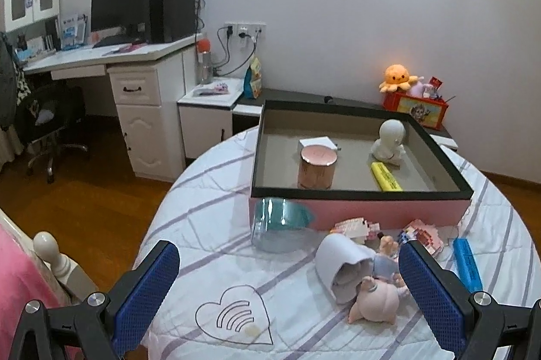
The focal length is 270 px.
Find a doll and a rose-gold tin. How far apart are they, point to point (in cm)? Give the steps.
Doll: pixel (373, 292), depth ≈ 19.7 cm
Rose-gold tin: pixel (318, 167), depth ≈ 31.0 cm
Difference across the image ≈ 11.1 cm
Depth difference = 31.0 - 19.7 = 11.3 cm
Distance = √(difference across the image² + depth difference²) = √(11.1² + 11.3²) = 15.8 cm
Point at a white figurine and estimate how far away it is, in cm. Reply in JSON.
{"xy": [391, 142], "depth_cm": 38.8}
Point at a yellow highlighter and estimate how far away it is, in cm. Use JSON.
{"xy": [386, 176], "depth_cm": 35.9}
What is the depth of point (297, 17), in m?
1.292
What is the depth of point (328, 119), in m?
0.469
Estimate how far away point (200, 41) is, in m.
1.312
